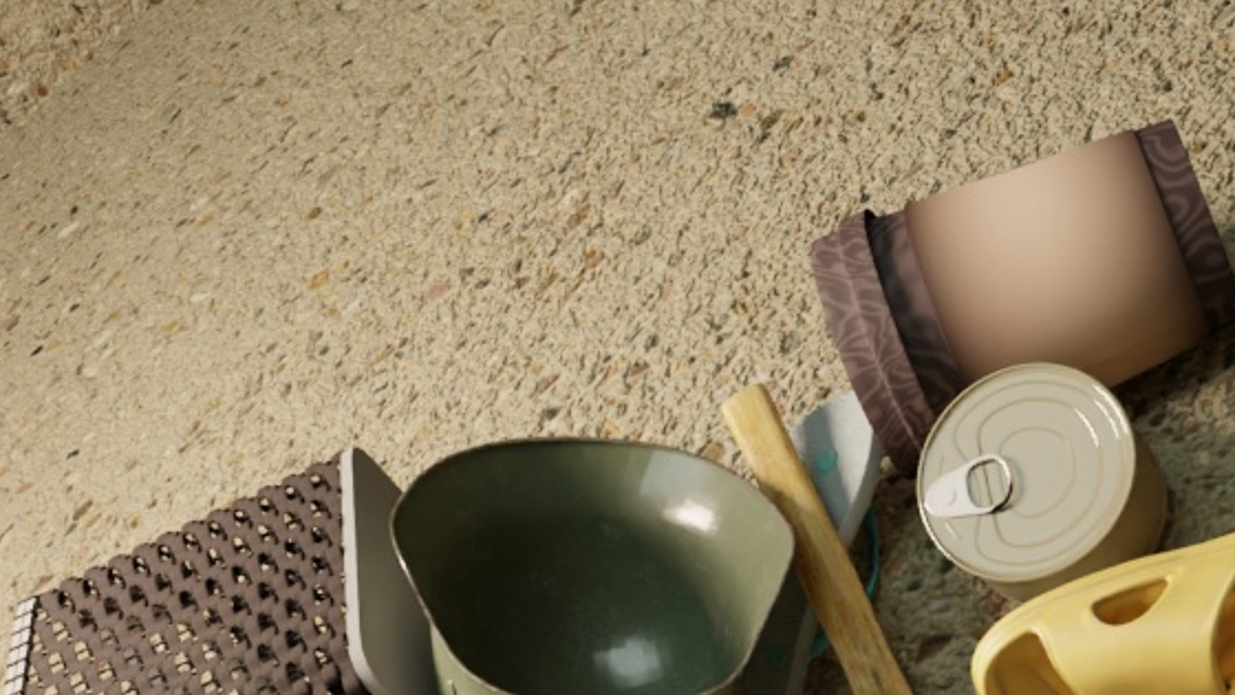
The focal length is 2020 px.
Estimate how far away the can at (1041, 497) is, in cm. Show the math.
Endpoints: (924, 530), (1147, 445)
Physical span ≈ 13.6 cm
Apparent span = √((1147 - 924)² + (530 - 445)²) = 239 px
Depth = focal length × physical span / apparent span = 2020 × 13.6 / 239 = 114.9 cm
